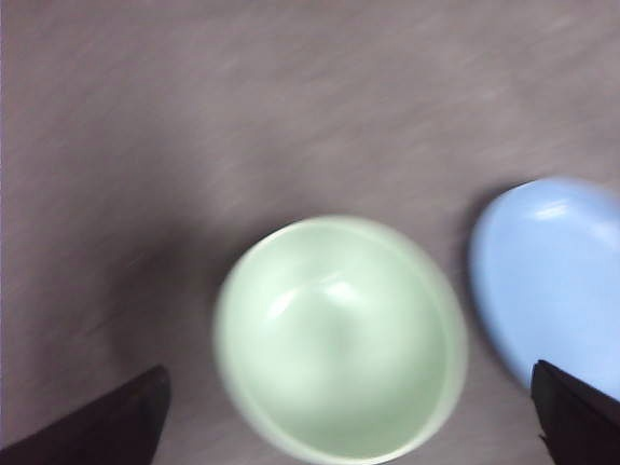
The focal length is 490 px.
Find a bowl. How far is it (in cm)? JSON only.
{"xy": [342, 340], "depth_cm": 32.0}
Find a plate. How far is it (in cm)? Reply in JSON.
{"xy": [582, 292], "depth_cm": 40.0}
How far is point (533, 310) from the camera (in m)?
0.376
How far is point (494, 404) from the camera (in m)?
0.342
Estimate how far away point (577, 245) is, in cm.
41.8
